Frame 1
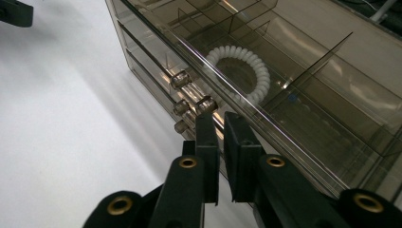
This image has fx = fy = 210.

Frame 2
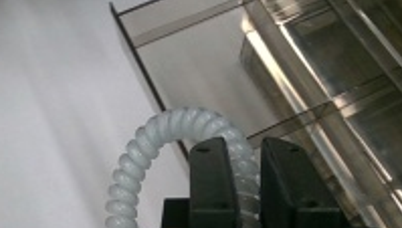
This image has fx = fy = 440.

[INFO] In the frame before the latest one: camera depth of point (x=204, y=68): 116mm
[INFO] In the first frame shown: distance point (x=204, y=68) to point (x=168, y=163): 112mm
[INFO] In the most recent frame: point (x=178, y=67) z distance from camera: 294mm
